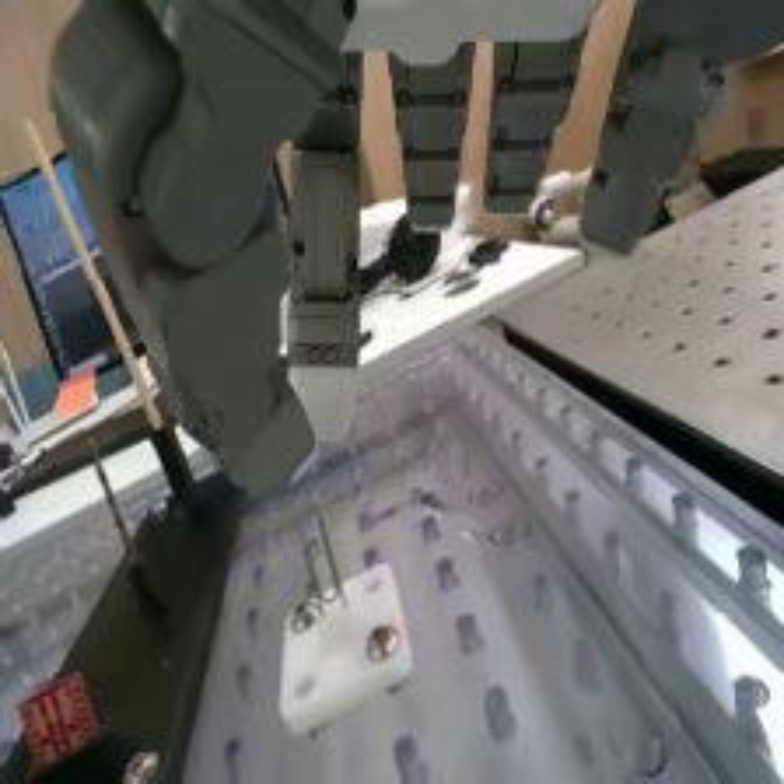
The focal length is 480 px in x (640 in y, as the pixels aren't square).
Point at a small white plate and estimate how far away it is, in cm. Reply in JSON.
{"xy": [344, 673], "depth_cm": 13.8}
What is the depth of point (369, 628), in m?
0.148
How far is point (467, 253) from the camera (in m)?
0.928
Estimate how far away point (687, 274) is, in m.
0.293
